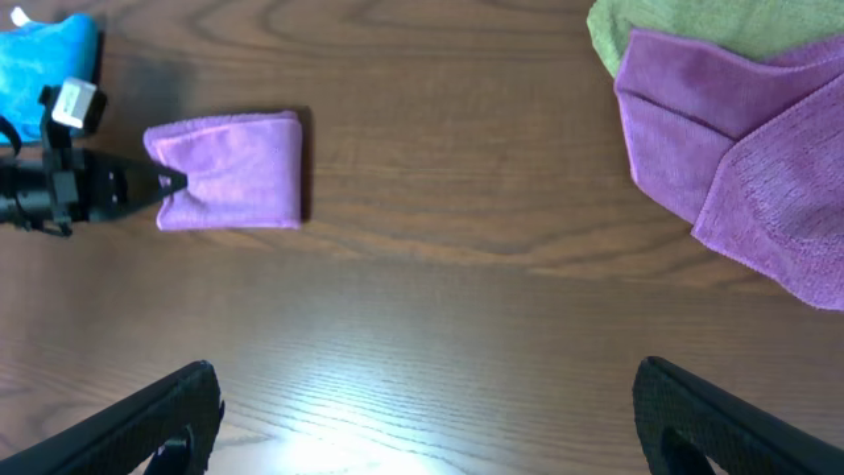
From the wrist cam's point of view, where is the green cloth at (757, 27) relative to the gripper's aim, horizontally and vertically? (in m) Digits only. Positive means right and up.
(0.242, 0.081)
Quick sanity check: is the lilac cloth at (235, 152) closer than 0.2 m to the end effector tips?
no
How far forward until the jaws are level with the green cloth at (757, 27)? (in m) Digits only.
0.269
